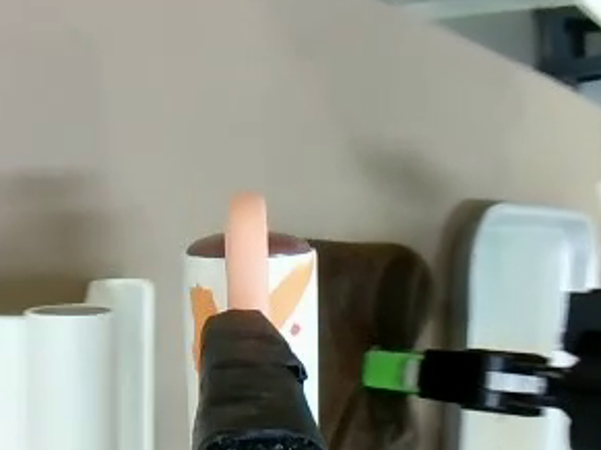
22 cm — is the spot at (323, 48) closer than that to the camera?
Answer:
No
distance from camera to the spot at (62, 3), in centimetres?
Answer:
28.3
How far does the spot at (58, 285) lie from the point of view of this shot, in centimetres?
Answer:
28.4
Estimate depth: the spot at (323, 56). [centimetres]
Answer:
42.1
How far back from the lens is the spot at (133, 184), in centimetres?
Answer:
31.4
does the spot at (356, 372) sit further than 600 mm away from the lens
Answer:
No
